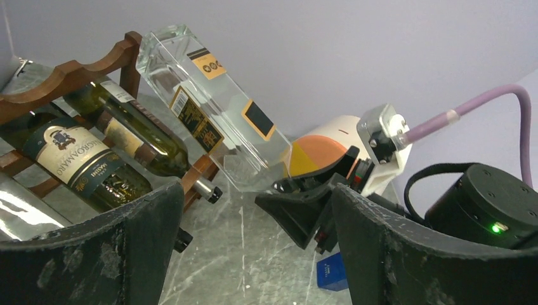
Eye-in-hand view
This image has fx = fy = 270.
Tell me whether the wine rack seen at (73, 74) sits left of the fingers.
yes
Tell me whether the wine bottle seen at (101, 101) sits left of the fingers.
yes
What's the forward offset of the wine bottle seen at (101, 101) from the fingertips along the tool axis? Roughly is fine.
about 24cm
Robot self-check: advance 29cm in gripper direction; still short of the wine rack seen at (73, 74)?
no
